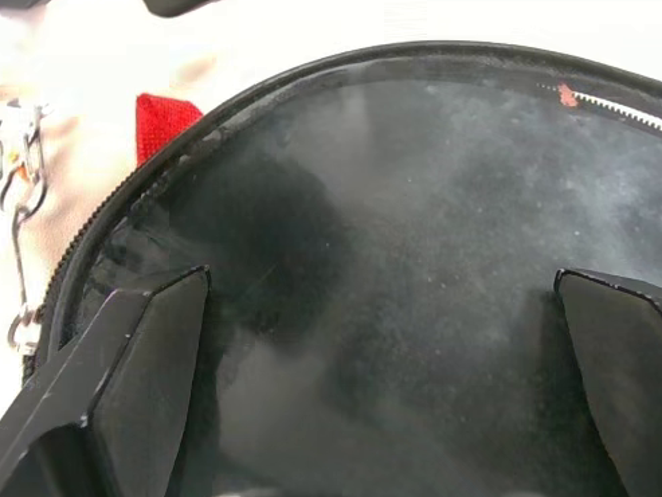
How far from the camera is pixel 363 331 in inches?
4.07

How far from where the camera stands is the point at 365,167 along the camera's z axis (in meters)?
0.12

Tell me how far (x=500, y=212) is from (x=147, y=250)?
0.08 meters

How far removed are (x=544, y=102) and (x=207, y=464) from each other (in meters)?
0.11

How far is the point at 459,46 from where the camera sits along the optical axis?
0.465ft

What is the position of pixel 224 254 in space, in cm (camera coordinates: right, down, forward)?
(-2.3, 0.1, 11.5)

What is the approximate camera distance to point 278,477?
0.299 ft

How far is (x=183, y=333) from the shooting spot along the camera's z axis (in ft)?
0.29

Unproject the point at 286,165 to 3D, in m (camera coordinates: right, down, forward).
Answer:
(-0.011, -0.020, 0.127)

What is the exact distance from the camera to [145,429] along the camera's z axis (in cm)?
6.9

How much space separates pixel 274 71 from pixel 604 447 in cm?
14.0

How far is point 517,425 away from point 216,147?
0.09 metres

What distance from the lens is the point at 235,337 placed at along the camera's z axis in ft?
0.34

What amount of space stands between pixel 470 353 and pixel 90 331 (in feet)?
0.21

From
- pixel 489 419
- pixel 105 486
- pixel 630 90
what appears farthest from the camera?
pixel 630 90

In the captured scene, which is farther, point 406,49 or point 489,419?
point 406,49

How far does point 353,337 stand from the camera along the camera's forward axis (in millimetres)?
103

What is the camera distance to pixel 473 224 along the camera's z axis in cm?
11.4

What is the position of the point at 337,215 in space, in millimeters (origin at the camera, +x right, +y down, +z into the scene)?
(2, -7, 118)

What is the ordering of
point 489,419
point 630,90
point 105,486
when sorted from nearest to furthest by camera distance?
point 105,486 < point 489,419 < point 630,90

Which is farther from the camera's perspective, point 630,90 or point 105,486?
point 630,90

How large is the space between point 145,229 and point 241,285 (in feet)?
0.09
